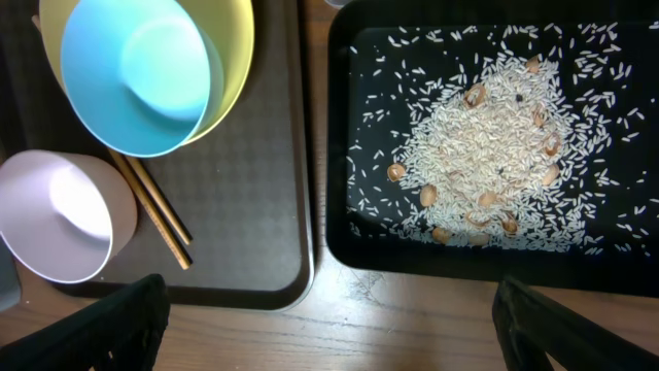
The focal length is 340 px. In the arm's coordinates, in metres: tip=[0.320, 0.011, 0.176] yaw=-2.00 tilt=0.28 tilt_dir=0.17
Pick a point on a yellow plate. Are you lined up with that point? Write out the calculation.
Yellow plate: pixel (222, 17)
Going straight down, the gripper lands at: (364, 183)
Gap right in the picture ≈ -0.115 m
Gap up in the picture ≈ 0.130 m
Picture right, in the arm's axes = (cos(yaw), sin(yaw)) = (cos(-2.00), sin(-2.00)) = (-0.416, -0.909)
Picture up, in the arm's axes = (-sin(yaw), cos(yaw)) = (0.909, -0.416)
Move = gap right × picture right + gap up × picture up = -0.115 × (-0.416, -0.909) + 0.130 × (0.909, -0.416) = (0.166, 0.050) m
Target = tip + move = (0.320, 0.011) + (0.166, 0.050) = (0.486, 0.061) m
Length of the move = √(0.166² + 0.050²) = 0.173 m
Lined up (within 0.02 m)? 0.173 ≥ 0.02, so no
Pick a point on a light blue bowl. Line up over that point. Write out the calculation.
Light blue bowl: pixel (136, 68)
Going straight down, the gripper lands at: (364, 183)
Gap right in the picture ≈ -0.194 m
Gap up in the picture ≈ 0.092 m
Picture right, in the arm's axes = (cos(yaw), sin(yaw)) = (cos(-2.00), sin(-2.00)) = (-0.416, -0.909)
Picture up, in the arm's axes = (-sin(yaw), cos(yaw)) = (0.909, -0.416)
Move = gap right × picture right + gap up × picture up = -0.194 × (-0.416, -0.909) + 0.092 × (0.909, -0.416) = (0.164, 0.138) m
Target = tip + move = (0.320, 0.011) + (0.164, 0.138) = (0.484, 0.149) m
Length of the move = √(0.164² + 0.138²) = 0.214 m
Lined up before the move (within 0.02 m)? 0.214 ≥ 0.02, so no
